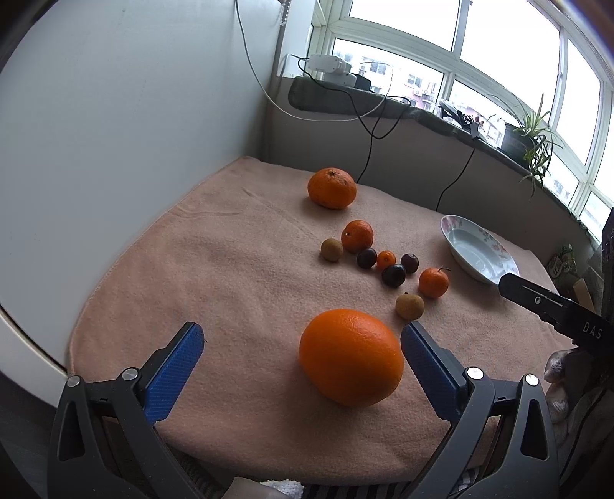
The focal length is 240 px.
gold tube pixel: gold tube not found
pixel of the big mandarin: [331, 188]
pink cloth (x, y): [230, 276]
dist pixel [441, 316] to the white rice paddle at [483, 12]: not in the image
